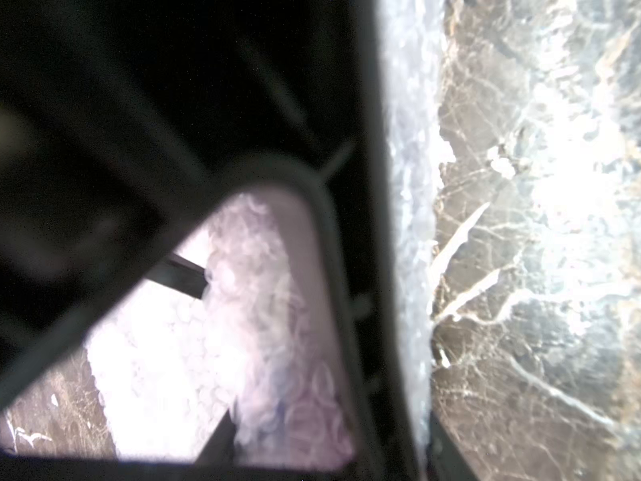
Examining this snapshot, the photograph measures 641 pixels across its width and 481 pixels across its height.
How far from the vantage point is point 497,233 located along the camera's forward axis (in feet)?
0.291

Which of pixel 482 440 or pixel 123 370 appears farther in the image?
pixel 123 370

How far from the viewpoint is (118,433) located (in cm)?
20.2

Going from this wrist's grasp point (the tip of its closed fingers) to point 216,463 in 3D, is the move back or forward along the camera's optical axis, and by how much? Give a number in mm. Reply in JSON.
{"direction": "back", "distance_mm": 36}

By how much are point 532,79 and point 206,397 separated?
20.0cm

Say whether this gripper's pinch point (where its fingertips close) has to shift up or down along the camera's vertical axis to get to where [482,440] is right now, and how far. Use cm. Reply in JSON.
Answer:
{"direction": "down", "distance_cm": 2.0}

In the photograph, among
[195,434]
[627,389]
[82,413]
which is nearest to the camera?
[627,389]

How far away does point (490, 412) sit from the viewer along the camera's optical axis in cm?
9.7

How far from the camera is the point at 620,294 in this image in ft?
0.257

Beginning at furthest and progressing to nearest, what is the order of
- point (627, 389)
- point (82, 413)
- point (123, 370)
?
point (82, 413), point (123, 370), point (627, 389)

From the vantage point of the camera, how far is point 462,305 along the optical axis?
0.096 meters

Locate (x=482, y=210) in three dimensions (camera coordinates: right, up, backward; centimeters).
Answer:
(5.5, 1.0, -9.0)

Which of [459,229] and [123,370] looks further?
[123,370]

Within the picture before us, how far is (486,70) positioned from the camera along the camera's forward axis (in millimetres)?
84

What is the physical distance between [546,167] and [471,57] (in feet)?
0.131

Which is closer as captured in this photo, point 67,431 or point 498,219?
point 498,219

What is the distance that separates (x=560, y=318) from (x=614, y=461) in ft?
0.153

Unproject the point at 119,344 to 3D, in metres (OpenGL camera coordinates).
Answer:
(-0.135, -0.066, -0.185)

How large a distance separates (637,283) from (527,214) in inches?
1.34

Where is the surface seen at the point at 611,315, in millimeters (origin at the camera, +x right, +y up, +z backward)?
(89, -21, -80)

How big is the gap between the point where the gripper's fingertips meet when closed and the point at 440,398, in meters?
0.046

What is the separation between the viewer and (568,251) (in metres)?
0.082

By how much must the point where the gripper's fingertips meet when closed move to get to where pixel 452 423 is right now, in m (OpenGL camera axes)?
(0.049, -0.016, -0.008)

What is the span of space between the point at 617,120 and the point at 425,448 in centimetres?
9.8

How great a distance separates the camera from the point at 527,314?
0.089 meters

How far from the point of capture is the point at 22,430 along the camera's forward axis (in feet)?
0.893
